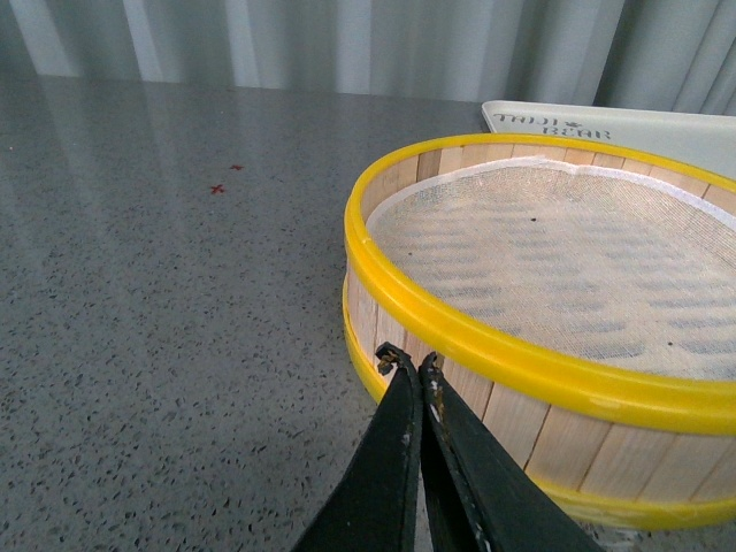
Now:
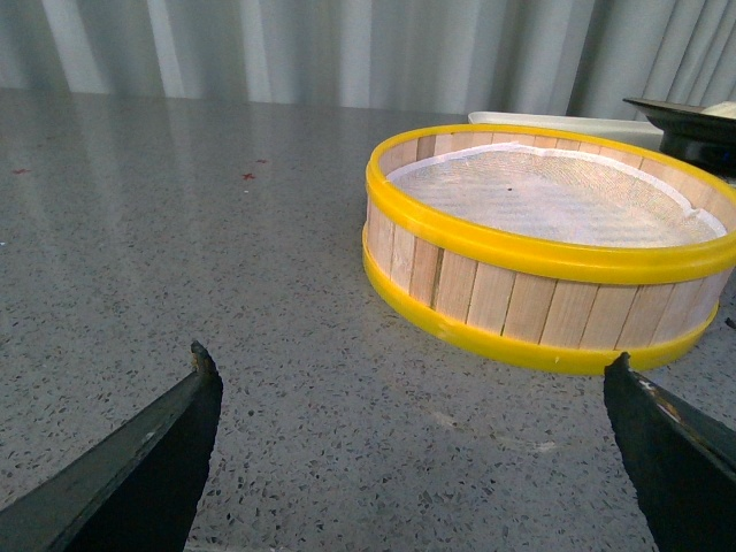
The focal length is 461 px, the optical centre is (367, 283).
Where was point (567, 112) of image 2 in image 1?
[596, 98]
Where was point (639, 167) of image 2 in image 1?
[703, 195]
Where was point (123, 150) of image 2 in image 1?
[79, 151]
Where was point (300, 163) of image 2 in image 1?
[282, 170]
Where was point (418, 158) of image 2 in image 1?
[418, 178]
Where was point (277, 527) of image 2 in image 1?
out of view
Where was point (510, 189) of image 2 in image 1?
[533, 219]
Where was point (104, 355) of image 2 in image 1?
out of view
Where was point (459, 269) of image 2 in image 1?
[466, 383]
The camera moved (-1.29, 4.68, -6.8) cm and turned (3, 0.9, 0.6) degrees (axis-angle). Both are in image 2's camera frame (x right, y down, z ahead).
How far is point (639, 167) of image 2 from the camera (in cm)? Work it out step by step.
Same point in image 1: (703, 195)
Lens distortion: small
Corrected for the turn = (703, 195) rotated by (-3, -0.9, -0.6) degrees = (688, 217)
Disparity in y = 217 - 167 = 50 px
Pixels from centre = 217 - 283 = -66 px
Depth = (focal length * move down - pixels from centre * move ahead) / disparity = (461 * 4.68 - (-66) * (-6.8)) / 50 = (2157.48 - 448.8) / 50 = 1708.68 / 50 = 34.2 cm
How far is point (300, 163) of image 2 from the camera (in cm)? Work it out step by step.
Same point in image 1: (282, 170)
Lens distortion: small
Corrected for the turn = (282, 170) rotated by (-3, -0.9, -0.6) degrees = (274, 196)
Disparity in y = 196 - 163 = 33 px
Pixels from centre = 196 - 283 = -87 px
Depth = (focal length * move down - pixels from centre * move ahead) / disparity = (461 * 4.68 - (-87) * (-6.8)) / 33 = (2157.48 - 591.6) / 33 = 1565.88 / 33 = 47.5 cm
